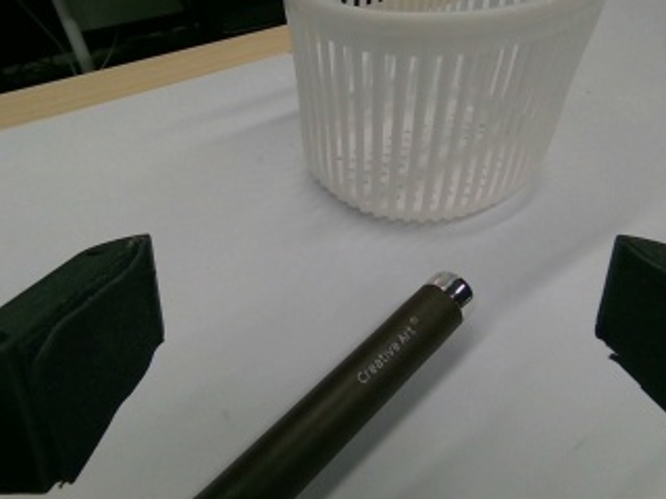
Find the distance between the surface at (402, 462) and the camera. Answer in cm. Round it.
14 centimeters
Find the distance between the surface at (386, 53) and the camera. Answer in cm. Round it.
14 centimeters
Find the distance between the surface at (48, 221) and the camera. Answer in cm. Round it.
21 centimeters
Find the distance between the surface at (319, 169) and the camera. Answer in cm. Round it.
21 centimeters
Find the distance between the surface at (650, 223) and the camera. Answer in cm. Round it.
20 centimeters
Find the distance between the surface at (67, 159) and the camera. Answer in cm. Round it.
25 centimeters
